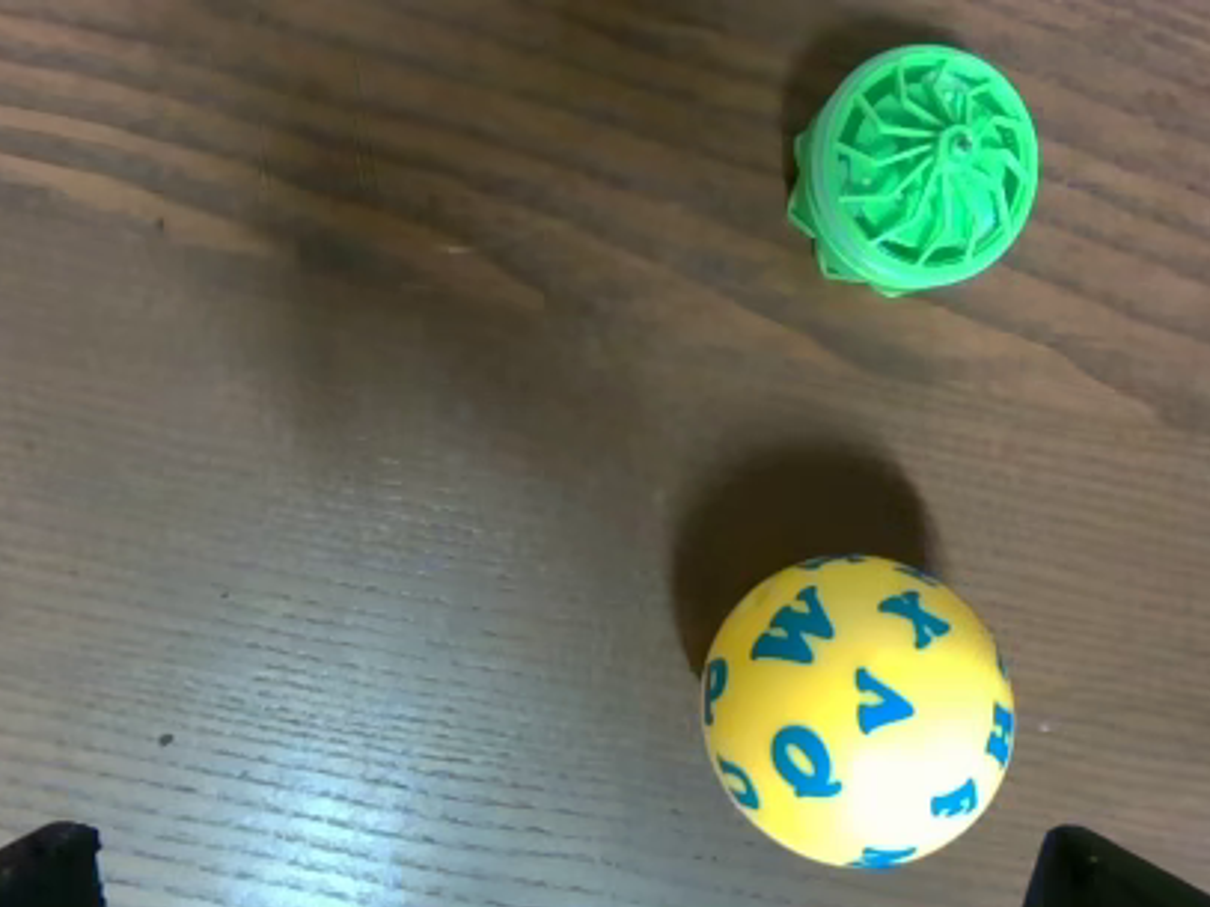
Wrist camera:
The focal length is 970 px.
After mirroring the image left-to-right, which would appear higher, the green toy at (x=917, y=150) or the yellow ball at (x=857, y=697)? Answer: The green toy.
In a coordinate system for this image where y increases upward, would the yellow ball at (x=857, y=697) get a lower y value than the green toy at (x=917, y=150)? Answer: Yes.
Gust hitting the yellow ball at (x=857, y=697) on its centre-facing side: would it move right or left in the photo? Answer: Right.
